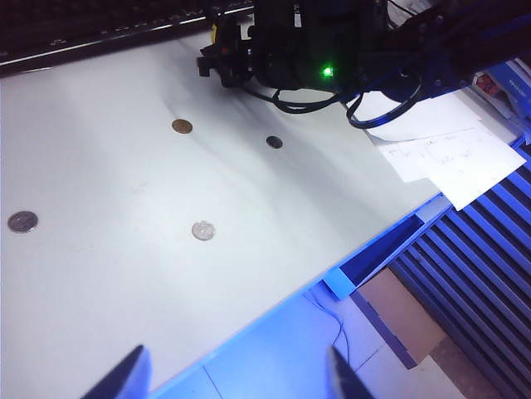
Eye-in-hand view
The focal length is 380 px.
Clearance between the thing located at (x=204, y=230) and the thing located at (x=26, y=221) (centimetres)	11.2 cm
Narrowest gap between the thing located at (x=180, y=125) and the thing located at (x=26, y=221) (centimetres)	15.1 cm
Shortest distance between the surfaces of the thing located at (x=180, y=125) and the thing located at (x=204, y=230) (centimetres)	10.9 cm
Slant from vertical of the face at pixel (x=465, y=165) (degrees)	89°
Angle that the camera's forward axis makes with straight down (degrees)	42°
